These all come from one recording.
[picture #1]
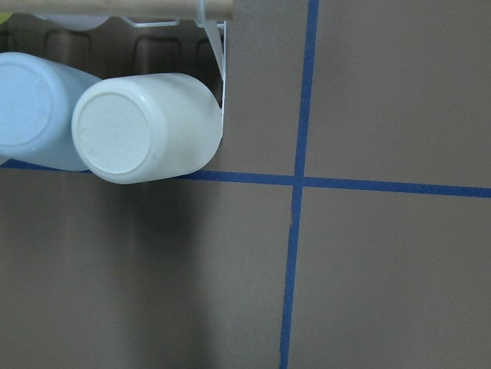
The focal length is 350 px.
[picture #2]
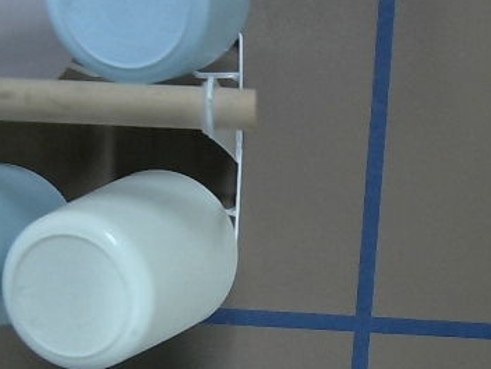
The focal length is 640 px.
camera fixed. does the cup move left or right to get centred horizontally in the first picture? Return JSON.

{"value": "right"}

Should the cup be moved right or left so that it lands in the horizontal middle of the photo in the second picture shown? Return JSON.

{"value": "right"}

